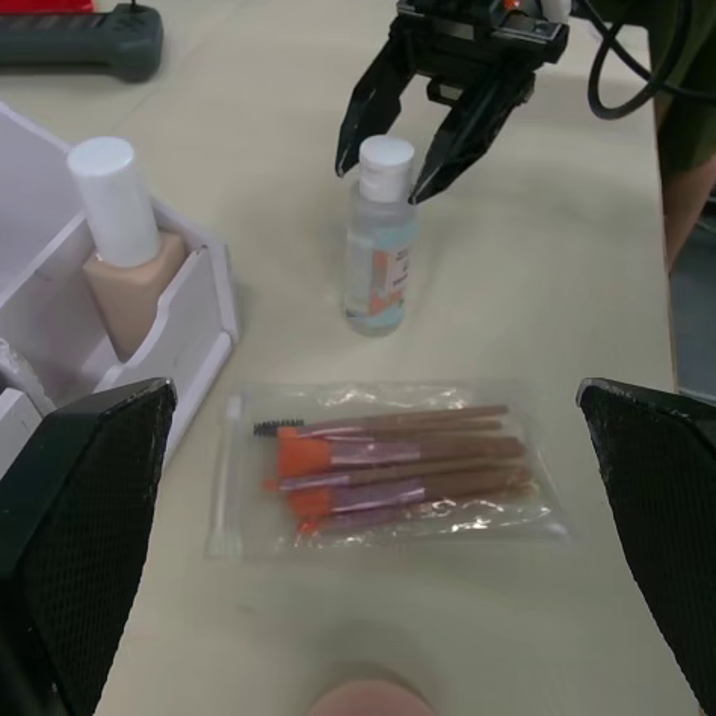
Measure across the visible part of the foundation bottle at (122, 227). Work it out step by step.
Real size ≈ 7.2 cm
Edges: (89, 139), (155, 313)
Apparent size = sqrt((155 - 89)^2 + (313 - 139)^2) = 186 px
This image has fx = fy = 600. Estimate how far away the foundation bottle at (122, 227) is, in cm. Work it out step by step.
Distance = focal length * real size / apparent size = 600 * 7.2 / 186 = 23.2 cm
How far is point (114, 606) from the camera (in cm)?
7.4
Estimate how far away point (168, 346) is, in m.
0.251
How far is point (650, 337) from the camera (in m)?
0.320
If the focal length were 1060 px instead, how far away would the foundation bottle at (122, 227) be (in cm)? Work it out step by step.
Distance = focal length * real size / apparent size = 1060 * 7.2 / 186 = 41.0 cm
